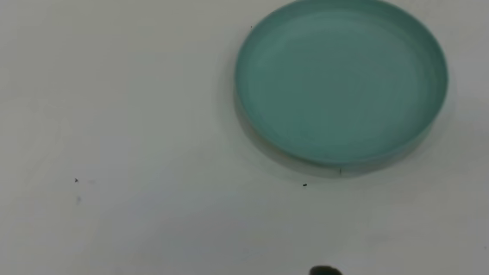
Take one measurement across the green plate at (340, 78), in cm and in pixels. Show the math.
Actual span: about 19.8 cm
Edge pixels: (235, 80), (447, 80)
Span in the image = 447 - 235 = 212 px
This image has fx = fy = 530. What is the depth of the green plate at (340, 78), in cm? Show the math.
Distance from the camera = focal length * actual span / span in the image = 530 * 19.8 / 212 = 49.5 cm
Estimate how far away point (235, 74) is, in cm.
52.0
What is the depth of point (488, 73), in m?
0.51
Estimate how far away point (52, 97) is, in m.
0.55
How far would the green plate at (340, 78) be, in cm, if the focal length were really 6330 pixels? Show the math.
Distance from the camera = focal length * actual span / span in the image = 6330 * 19.8 / 212 = 591.2 cm
